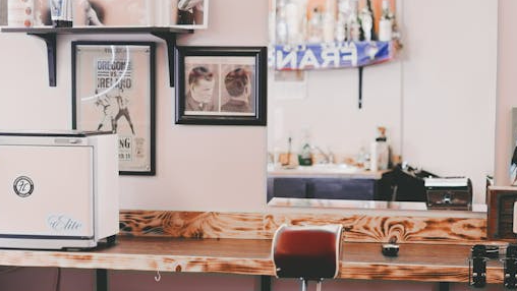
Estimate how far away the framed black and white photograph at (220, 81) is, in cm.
430.9
